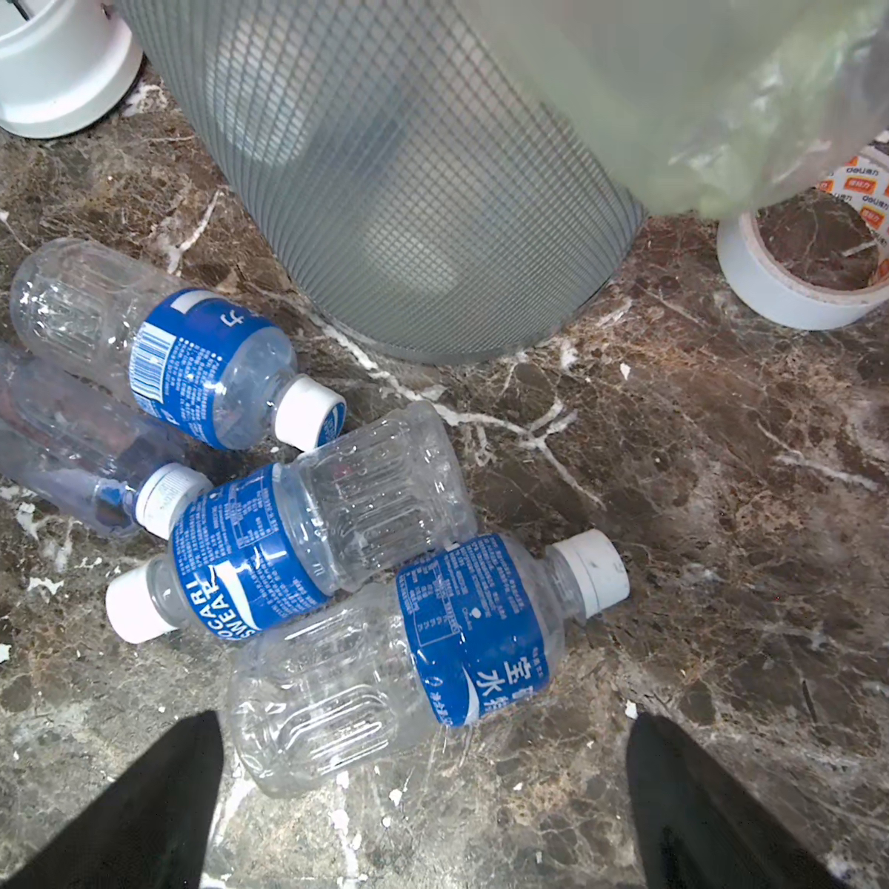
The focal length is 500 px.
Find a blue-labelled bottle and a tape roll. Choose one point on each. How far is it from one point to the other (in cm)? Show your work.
Blue-labelled bottle: pixel (181, 353), depth ≈ 21.6 cm
Tape roll: pixel (873, 183), depth ≈ 26.4 cm
Offset across the image ≈ 35.6 cm
Depth offset = 26.4 - 21.6 = 4.8 cm
Total distance = √(offset across the image² + depth offset²) = √(35.6² + 4.8²) = 35.9 cm
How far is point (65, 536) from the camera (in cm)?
26.9
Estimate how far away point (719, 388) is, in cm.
26.1
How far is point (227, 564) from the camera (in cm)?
19.5
